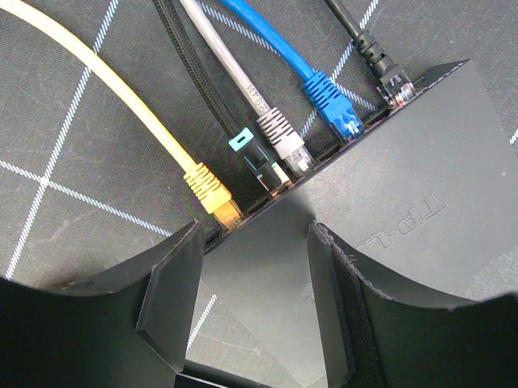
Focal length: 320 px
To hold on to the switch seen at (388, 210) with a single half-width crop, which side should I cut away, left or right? left
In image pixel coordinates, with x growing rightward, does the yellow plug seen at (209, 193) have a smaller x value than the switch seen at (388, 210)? yes
